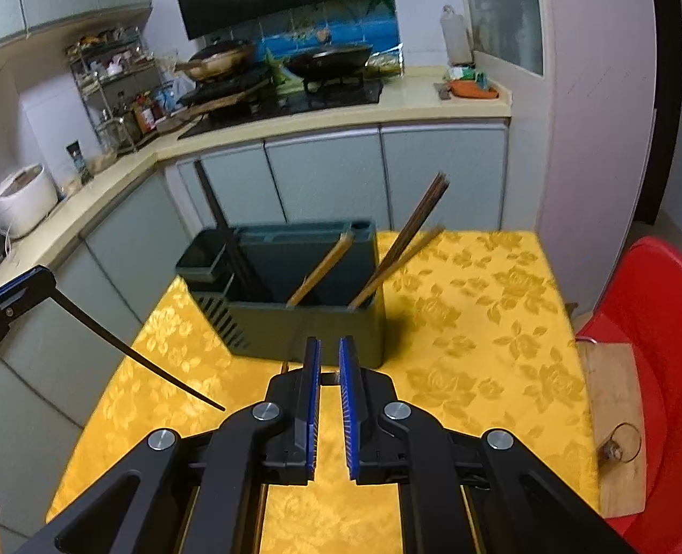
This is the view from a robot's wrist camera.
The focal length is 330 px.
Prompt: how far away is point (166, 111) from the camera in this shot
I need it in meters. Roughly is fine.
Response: 1.21 m.

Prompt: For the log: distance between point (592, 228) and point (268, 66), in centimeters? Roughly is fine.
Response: 136 cm.

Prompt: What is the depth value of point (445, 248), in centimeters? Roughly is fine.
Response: 53 cm.

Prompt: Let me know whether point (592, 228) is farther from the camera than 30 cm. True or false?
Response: True.

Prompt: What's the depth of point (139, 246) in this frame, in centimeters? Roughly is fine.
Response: 98 cm.

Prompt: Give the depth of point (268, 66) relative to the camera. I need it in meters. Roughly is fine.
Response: 1.20 m.

